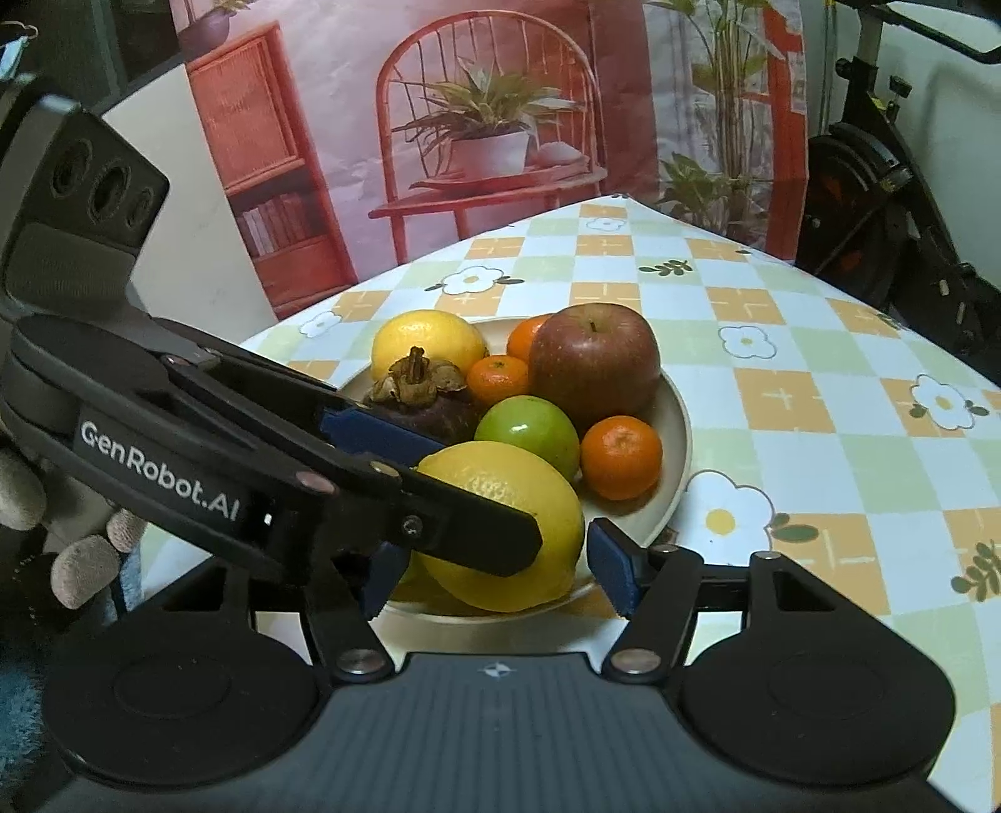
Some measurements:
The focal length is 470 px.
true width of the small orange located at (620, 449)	3.4 cm
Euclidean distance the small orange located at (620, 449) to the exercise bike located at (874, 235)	102.1 cm
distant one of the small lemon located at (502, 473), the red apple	the red apple
